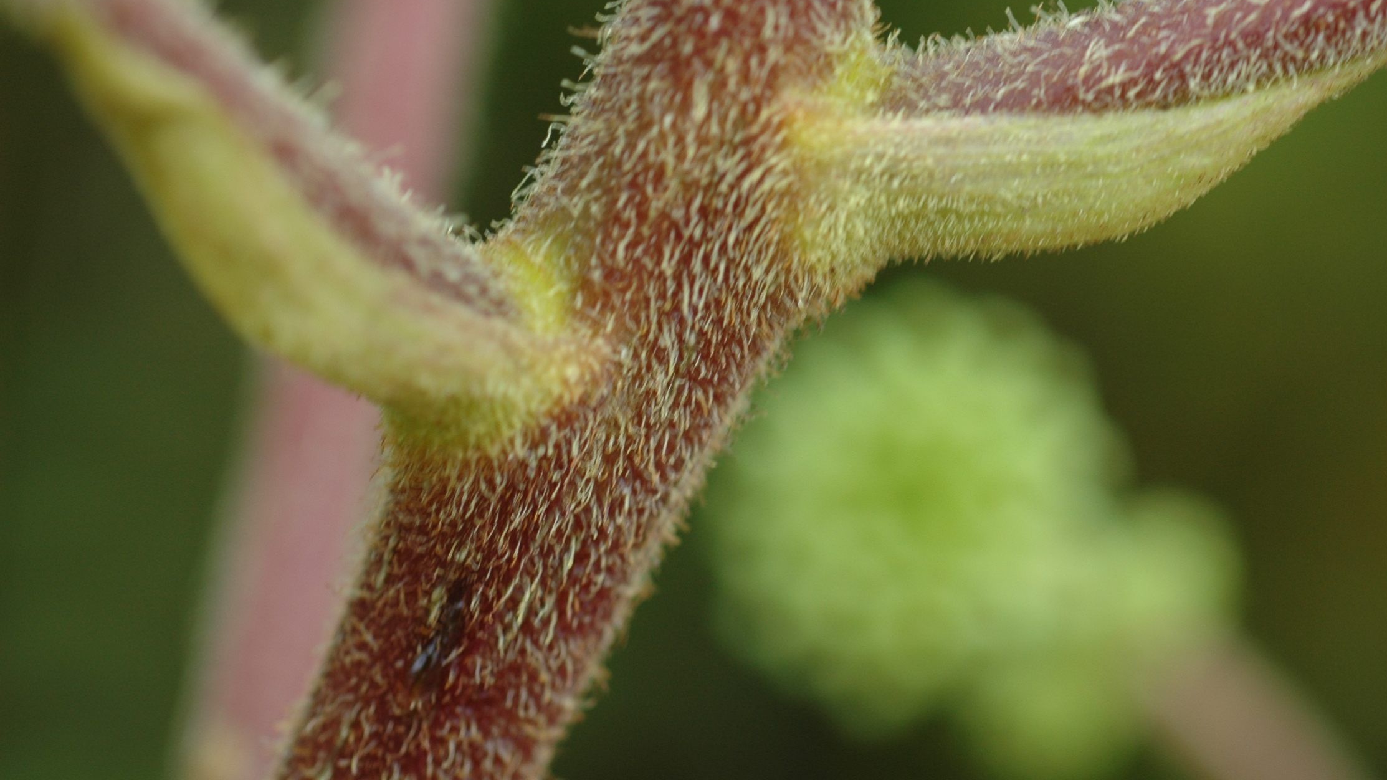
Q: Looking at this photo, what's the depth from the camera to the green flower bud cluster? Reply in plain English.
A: Roughly 3.1 inches.
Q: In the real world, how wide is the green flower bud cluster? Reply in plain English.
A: The green flower bud cluster: about 0.5 inches.
